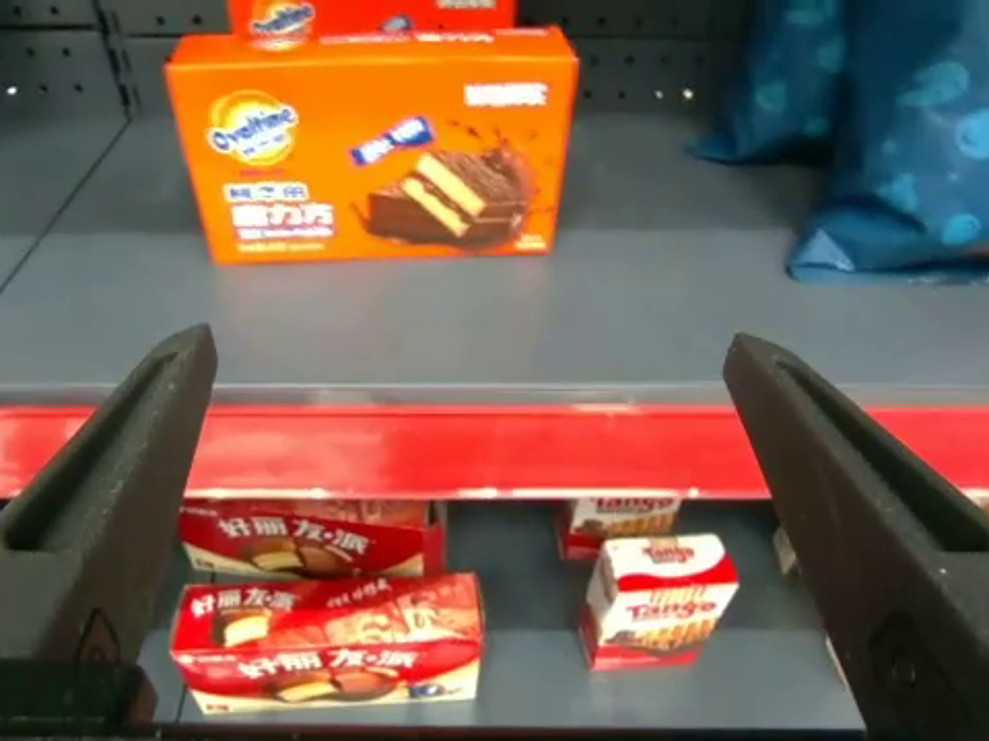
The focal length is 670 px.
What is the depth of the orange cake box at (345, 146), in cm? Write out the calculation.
Physical size ~ 18.2 cm
Edges: (183, 150), (564, 142)
Size in the image = sqrt((564 - 183)**2 + (150 - 142)**2) = 381 px
Distance from the camera = focal length * physical size / size in the image = 670 * 18.2 / 381 = 32.0 cm
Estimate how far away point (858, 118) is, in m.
0.34
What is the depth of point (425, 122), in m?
0.31
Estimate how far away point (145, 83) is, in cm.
48.2
